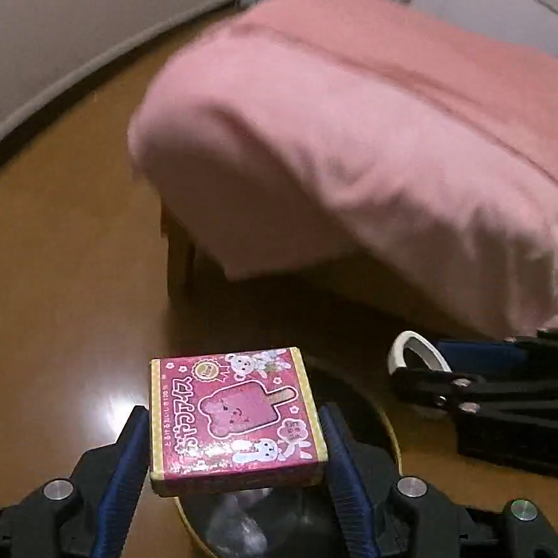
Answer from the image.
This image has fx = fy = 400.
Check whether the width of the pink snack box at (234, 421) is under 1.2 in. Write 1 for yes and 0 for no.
0
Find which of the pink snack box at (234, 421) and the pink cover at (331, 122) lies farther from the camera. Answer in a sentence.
Looking at the pink snack box at (234, 421) and the pink cover at (331, 122), the one further back is the pink cover.
